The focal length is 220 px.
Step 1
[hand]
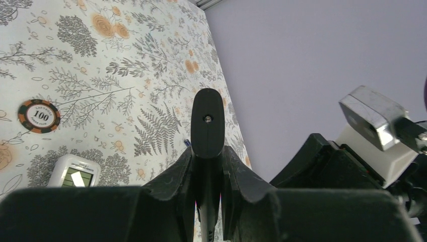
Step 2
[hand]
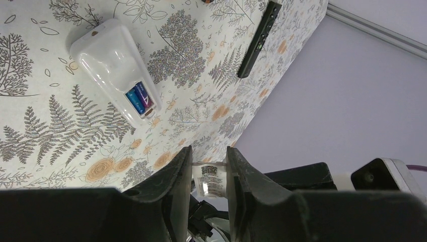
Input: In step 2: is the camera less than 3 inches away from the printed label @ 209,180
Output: no
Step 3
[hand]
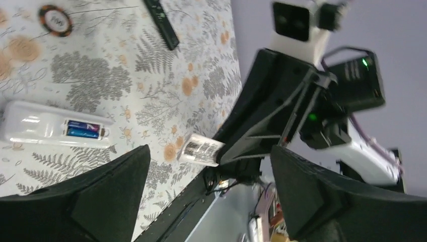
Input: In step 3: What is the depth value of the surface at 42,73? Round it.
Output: 11 inches
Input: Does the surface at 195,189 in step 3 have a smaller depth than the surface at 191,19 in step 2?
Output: no
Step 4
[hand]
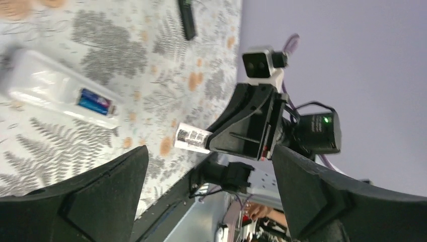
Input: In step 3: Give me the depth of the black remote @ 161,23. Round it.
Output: 18 inches
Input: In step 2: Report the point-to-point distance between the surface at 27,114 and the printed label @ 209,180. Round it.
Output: 6 inches
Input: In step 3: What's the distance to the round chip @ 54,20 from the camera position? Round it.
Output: 11 inches
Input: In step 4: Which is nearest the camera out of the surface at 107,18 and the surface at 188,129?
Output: the surface at 188,129
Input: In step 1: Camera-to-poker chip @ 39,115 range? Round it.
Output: 10 inches
